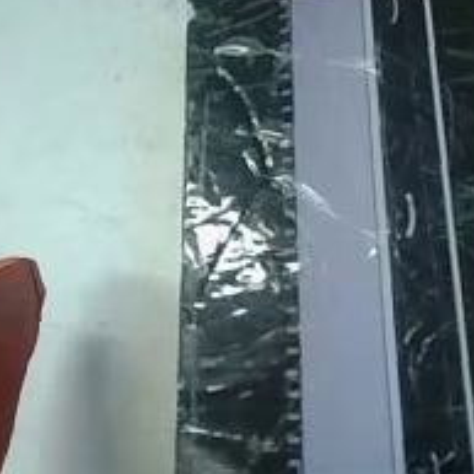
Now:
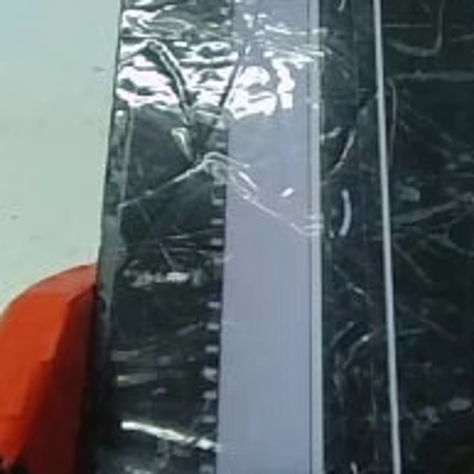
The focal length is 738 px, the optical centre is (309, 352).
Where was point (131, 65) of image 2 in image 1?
moved
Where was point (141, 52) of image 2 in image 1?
moved
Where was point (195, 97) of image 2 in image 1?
moved
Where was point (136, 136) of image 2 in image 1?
moved
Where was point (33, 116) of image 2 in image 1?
out of view
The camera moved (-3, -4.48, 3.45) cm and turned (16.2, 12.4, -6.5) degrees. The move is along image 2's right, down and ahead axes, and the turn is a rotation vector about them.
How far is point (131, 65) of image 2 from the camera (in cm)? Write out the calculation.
Same point in image 1: it moved, so can't triangulate
Depth by eye ≈ 12.2 cm
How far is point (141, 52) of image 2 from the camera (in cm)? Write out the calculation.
Same point in image 1: it moved, so can't triangulate
Depth by eye ≈ 12.3 cm
